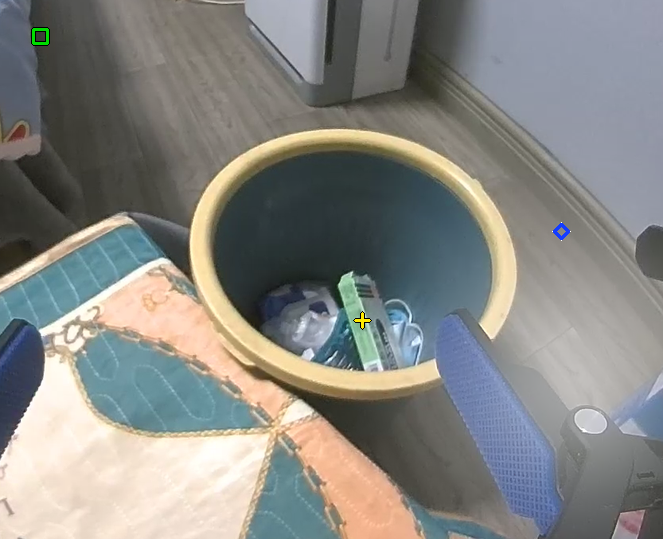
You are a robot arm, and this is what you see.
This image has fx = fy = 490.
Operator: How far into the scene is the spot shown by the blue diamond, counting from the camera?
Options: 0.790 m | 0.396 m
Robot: 0.790 m
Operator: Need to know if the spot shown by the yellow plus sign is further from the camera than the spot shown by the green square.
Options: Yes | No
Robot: No
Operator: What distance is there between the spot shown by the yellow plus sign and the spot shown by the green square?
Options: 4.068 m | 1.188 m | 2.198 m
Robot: 1.188 m
